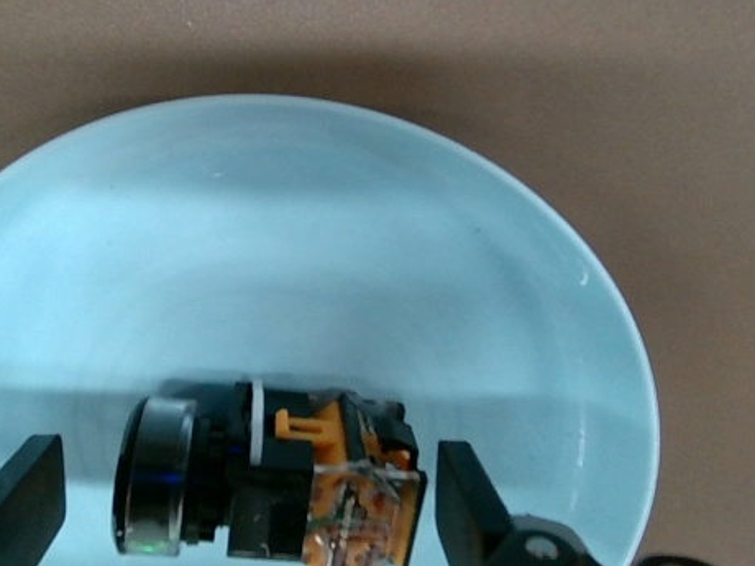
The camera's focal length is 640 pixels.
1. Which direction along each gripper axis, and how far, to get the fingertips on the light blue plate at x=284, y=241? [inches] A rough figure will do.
right: 0, then up: 2, then back: 0
